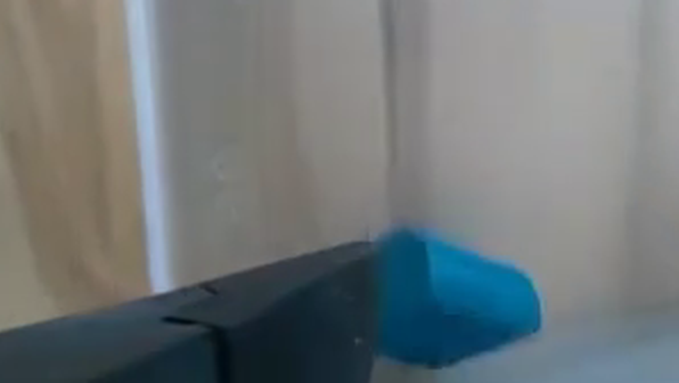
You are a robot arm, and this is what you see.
Input: Which lies at the greater depth: the spot at pixel x=450, y=137 or the spot at pixel x=315, y=327?
A) the spot at pixel x=450, y=137
B) the spot at pixel x=315, y=327
Output: A
Input: What distance separates the spot at pixel x=260, y=233 from the blue block at x=452, y=297?
A) 5 mm
B) 45 mm
C) 22 mm
D) 11 mm
Output: B
Input: Where along the depth axis is the blue block at x=452, y=297, counting from the camera?
A) 278 mm
B) 167 mm
C) 100 mm
D) 60 mm
Output: B
Input: Tell me the distance from the viewpoint to the spot at pixel x=85, y=62.
A) 156 mm
B) 83 mm
C) 23 mm
D) 44 mm
Output: A
Input: Check if the spot at pixel x=472, y=288 is closer to camera than the spot at pixel x=634, y=115.
A) No
B) Yes
Output: B
Input: What is the depth value of the spot at pixel x=618, y=99?
A) 396 mm
B) 198 mm
C) 793 mm
D) 1589 mm
Output: B
